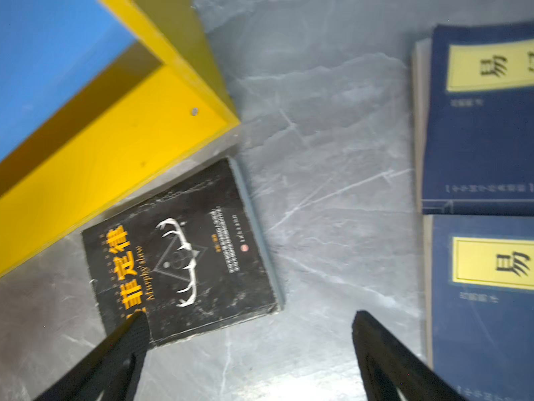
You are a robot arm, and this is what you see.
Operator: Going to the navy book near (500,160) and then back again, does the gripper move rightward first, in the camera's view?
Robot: Yes
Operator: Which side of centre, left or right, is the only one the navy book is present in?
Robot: Right
